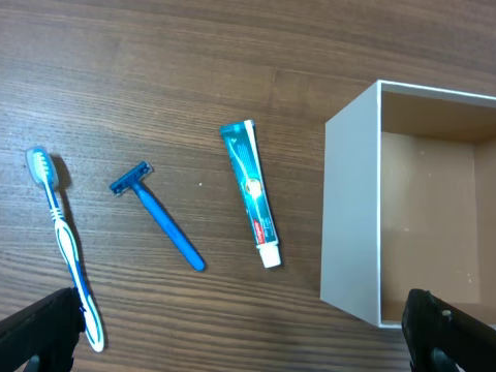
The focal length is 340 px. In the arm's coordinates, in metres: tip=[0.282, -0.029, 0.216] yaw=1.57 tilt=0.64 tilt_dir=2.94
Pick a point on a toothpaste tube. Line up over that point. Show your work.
Toothpaste tube: at (238, 133)
Going straight down, the gripper lands at: (205, 261)
Offset right in the image ≈ 0.028 m
Offset up in the image ≈ 0.125 m
Image right, in the arm's axes = (cos(yaw), sin(yaw)) = (cos(1.57), sin(1.57)) = (0.001, 1.000)
Image up, in the arm's axes = (-sin(yaw), cos(yaw)) = (-1.000, 0.001)
Move = offset right * image right + offset up * image up = 0.028 * (0.001, 1.000) + 0.125 * (-1.000, 0.001) = (-0.125, 0.028) m
New position = tip + move = (0.282, -0.029) + (-0.125, 0.028) = (0.157, -0.001) m
Distance to move = sqrt((-0.125)^2 + 0.028^2) = 0.128 m
Lined up to begin with (within 0.02 m)? 0.128 >= 0.02, so no
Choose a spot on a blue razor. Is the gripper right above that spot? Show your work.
Blue razor: at (130, 180)
Going straight down, the gripper lands at: (205, 261)
Offset right in the image ≈ -0.071 m
Offset up in the image ≈ 0.073 m
Image right, in the arm's axes = (cos(yaw), sin(yaw)) = (cos(1.57), sin(1.57)) = (0.001, 1.000)
Image up, in the arm's axes = (-sin(yaw), cos(yaw)) = (-1.000, 0.001)
Move = offset right * image right + offset up * image up = -0.071 * (0.001, 1.000) + 0.073 * (-1.000, 0.001) = (-0.073, -0.071) m
New position = tip + move = (0.282, -0.029) + (-0.073, -0.071) = (0.209, -0.100) m
Distance to move = sqrt((-0.073)^2 + (-0.071)^2) = 0.102 m
Lined up (within 0.02 m)? 0.102 >= 0.02, so no
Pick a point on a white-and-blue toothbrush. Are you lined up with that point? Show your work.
White-and-blue toothbrush: at (38, 159)
Going straight down, the gripper lands at: (205, 261)
Offset right in the image ≈ -0.147 m
Offset up in the image ≈ 0.086 m
Image right, in the arm's axes = (cos(yaw), sin(yaw)) = (cos(1.57), sin(1.57)) = (0.001, 1.000)
Image up, in the arm's axes = (-sin(yaw), cos(yaw)) = (-1.000, 0.001)
Move = offset right * image right + offset up * image up = -0.147 * (0.001, 1.000) + 0.086 * (-1.000, 0.001) = (-0.086, -0.147) m
New position = tip + move = (0.282, -0.029) + (-0.086, -0.147) = (0.196, -0.176) m
Distance to move = sqrt((-0.086)^2 + (-0.147)^2) = 0.170 m
Lined up (within 0.02 m)? 0.170 >= 0.02, so no
